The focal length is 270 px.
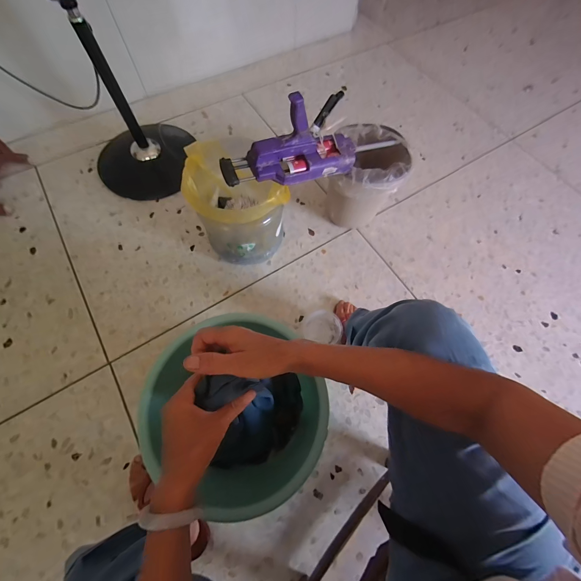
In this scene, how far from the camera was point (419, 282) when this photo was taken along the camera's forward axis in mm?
898

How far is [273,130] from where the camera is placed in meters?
1.16

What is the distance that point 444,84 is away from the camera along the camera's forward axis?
1.38 meters

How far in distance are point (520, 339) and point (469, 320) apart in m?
0.15

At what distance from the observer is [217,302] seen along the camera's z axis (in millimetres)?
847

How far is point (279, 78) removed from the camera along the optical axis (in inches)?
51.58

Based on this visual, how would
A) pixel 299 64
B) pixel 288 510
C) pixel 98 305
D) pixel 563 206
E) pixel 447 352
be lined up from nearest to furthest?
pixel 447 352, pixel 288 510, pixel 98 305, pixel 563 206, pixel 299 64

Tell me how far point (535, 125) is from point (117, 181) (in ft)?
6.01

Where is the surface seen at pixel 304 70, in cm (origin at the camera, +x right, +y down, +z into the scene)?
(7.1, -109.7, 132.6)

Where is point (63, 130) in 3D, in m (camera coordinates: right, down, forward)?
(-0.905, -0.638, 1.060)

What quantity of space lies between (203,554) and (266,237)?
79.3 centimetres

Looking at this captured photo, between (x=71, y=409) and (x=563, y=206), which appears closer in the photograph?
(x=71, y=409)

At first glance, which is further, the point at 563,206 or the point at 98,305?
the point at 563,206

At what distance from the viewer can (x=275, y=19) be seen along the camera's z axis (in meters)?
1.33

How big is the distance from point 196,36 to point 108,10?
49.2cm

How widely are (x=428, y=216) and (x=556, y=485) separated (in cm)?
99.7

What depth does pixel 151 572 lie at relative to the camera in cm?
24.1

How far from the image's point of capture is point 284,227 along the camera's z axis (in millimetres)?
970

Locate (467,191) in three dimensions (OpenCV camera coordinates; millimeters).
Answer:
(707, -396, 1059)

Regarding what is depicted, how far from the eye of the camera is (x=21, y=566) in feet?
1.96

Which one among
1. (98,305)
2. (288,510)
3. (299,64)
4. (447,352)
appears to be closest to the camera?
(447,352)

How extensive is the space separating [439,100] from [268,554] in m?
1.87
